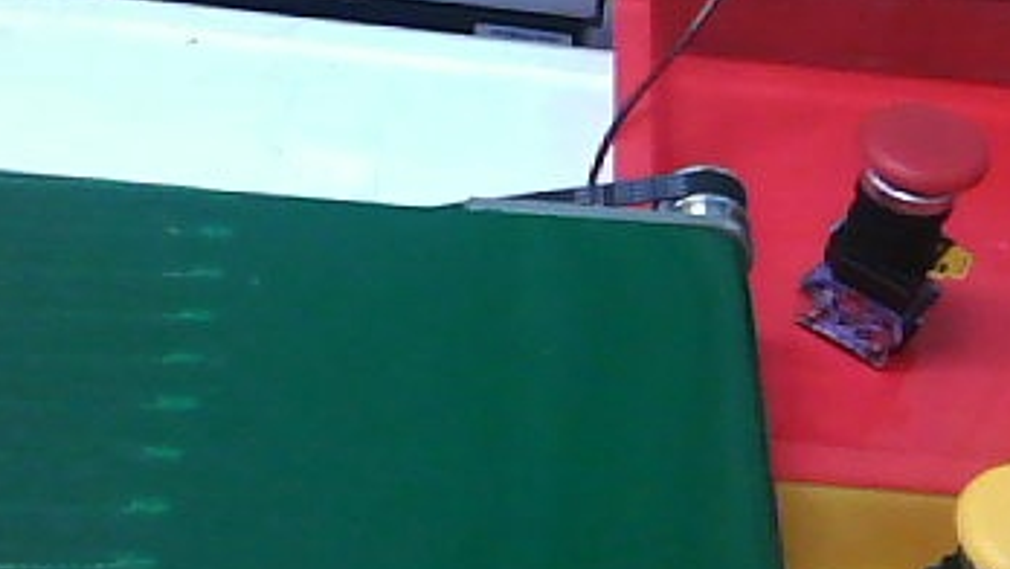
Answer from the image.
Input: Where should a robot be, left or right of the red button located at x=924, y=152, to push it away from the side edge of the picture it's nearest?
Output: right
Input: Of the two sideways gaps around the red button located at x=924, y=152, is the gap to the left border the larger one?
Output: yes
